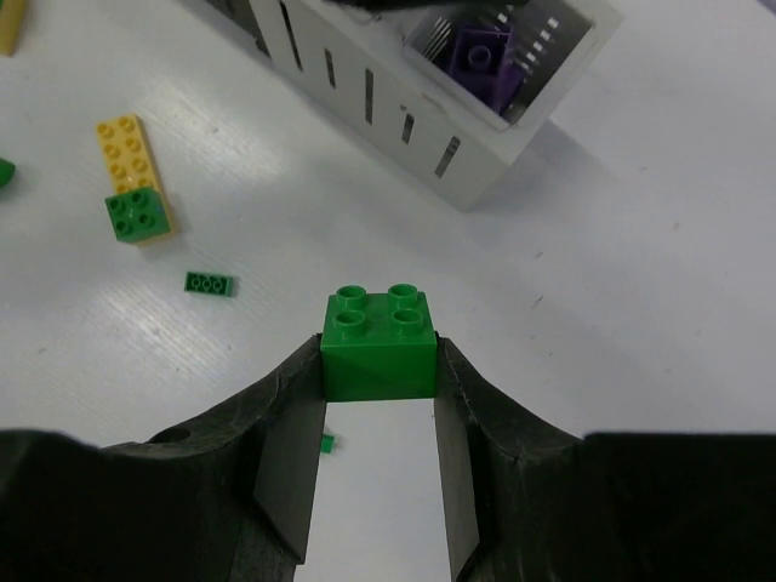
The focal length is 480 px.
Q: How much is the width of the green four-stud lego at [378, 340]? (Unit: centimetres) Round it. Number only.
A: 3
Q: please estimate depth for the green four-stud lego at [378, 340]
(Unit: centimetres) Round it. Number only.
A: 13
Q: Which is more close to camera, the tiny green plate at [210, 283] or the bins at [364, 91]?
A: bins
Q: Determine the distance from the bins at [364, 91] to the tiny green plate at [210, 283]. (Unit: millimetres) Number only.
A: 179
